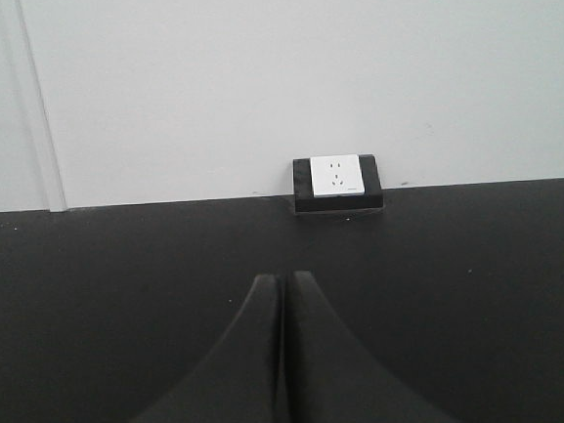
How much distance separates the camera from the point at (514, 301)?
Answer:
53.1 cm
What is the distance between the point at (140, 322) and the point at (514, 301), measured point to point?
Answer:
40.4 cm
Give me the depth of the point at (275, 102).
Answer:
81.2 cm
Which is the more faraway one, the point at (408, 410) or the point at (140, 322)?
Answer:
the point at (140, 322)
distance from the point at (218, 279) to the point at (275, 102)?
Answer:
34.8 cm
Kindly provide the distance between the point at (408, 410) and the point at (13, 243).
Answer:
78.9 cm
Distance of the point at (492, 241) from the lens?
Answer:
66.0 cm
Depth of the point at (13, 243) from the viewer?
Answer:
73.3 cm
